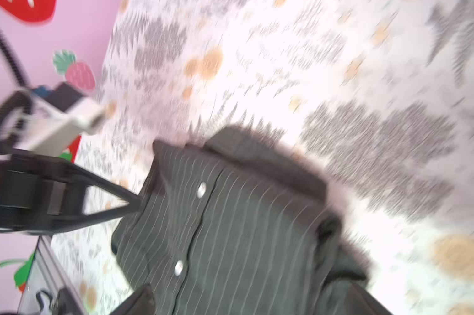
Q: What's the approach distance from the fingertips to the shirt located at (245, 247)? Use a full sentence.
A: Looking down the gripper's axis, the fingertips are behind the shirt located at (245, 247) by 94 mm.
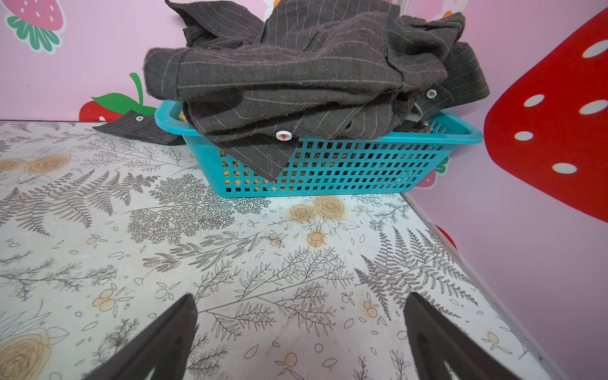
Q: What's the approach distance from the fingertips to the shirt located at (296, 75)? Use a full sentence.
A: Looking down the gripper's axis, the fingertips are behind the shirt located at (296, 75) by 83 mm.
